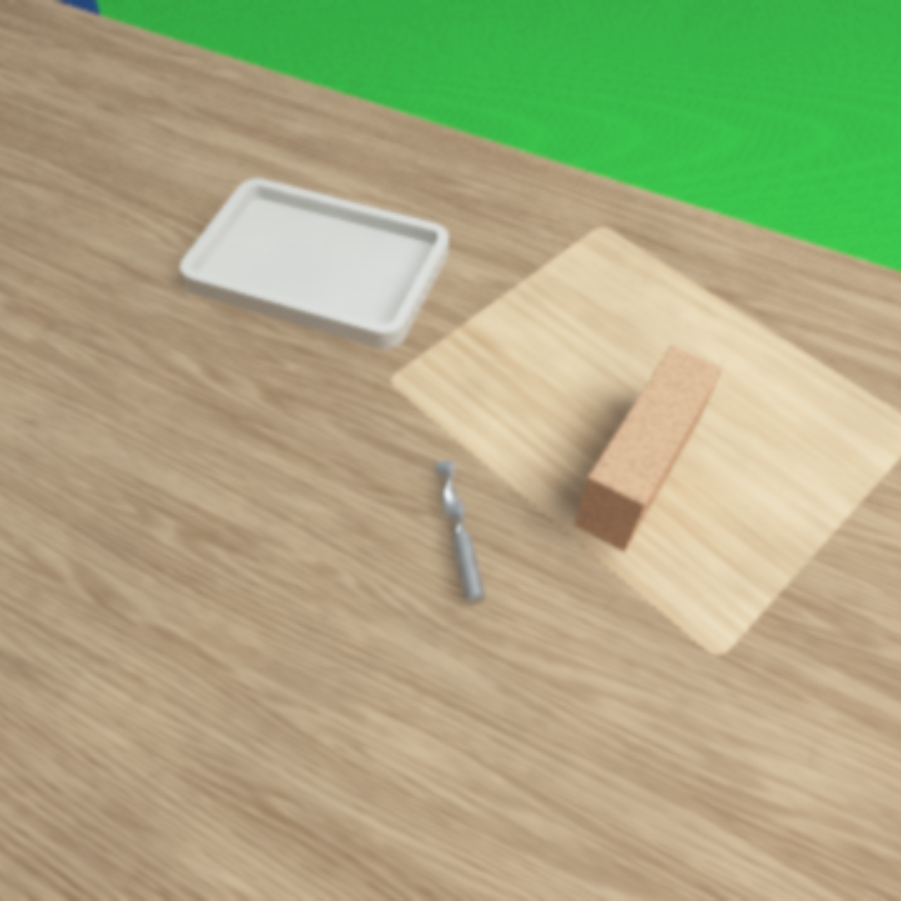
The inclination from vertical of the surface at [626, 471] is 90 deg.
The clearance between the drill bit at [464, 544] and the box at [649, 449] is 6 centimetres.
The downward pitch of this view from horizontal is 56 deg.
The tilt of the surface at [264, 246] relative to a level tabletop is 0 deg.
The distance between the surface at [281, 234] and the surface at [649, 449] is 31 centimetres.
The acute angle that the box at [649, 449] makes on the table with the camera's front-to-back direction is 29 deg.
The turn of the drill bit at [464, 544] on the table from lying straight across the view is 79 deg.
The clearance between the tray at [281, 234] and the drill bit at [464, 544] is 10 centimetres.
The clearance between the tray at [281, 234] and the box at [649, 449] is 16 centimetres.
